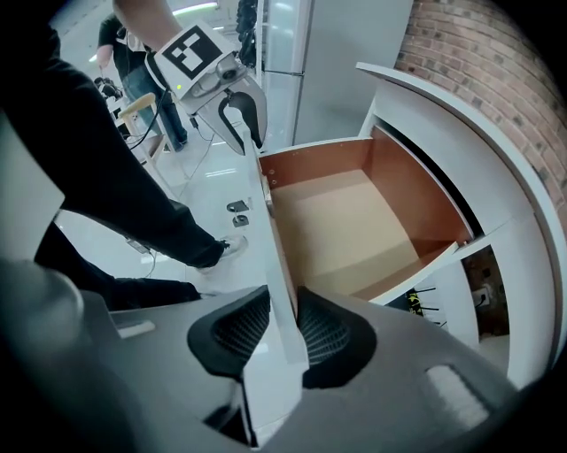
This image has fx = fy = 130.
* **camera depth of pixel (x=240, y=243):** 69 cm
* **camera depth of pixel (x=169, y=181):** 93 cm
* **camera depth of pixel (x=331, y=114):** 53 cm
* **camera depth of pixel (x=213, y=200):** 85 cm
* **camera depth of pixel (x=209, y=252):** 52 cm
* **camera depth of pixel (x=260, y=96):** 16 cm
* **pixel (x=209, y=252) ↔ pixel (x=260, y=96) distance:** 56 cm
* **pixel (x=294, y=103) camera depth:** 46 cm
